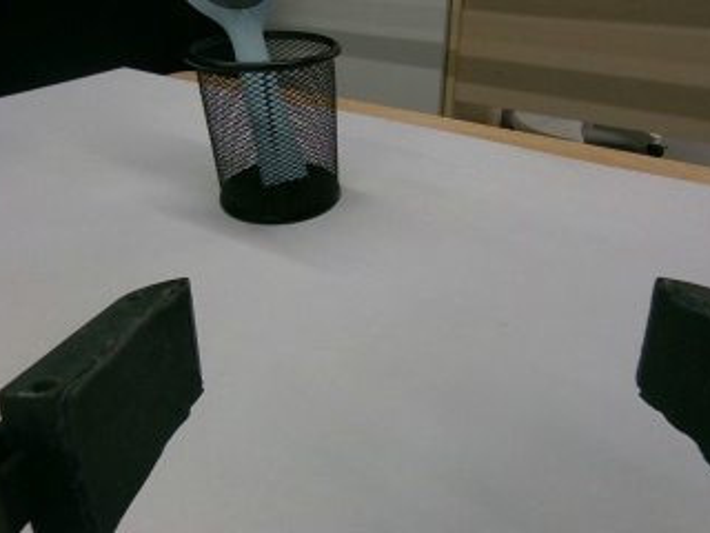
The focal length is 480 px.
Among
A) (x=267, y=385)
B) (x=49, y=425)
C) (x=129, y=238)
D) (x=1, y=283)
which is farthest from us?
(x=129, y=238)

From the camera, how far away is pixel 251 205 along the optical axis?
30.7 centimetres

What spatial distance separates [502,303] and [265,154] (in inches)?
6.25

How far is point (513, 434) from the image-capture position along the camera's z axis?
18.1cm

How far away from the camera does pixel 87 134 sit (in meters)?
0.449

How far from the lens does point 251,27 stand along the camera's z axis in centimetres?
29.9

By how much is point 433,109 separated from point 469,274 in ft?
4.502

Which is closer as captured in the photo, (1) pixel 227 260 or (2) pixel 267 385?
(2) pixel 267 385

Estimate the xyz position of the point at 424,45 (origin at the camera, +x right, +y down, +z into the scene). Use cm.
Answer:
(21.1, -66.3, 143.5)

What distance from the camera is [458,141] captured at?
0.422 m

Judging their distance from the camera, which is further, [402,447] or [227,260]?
[227,260]

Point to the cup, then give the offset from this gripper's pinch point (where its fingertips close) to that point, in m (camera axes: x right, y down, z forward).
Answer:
[271,123], offset (-0.060, -0.087, 0.163)

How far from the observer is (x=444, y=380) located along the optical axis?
20.3 cm

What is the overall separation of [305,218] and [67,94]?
1.358 feet

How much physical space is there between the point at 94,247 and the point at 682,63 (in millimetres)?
1371

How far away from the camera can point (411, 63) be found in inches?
58.48

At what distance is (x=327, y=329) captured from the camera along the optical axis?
0.757 feet

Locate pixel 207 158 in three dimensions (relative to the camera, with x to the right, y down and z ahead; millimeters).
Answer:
(-120, -88, 399)
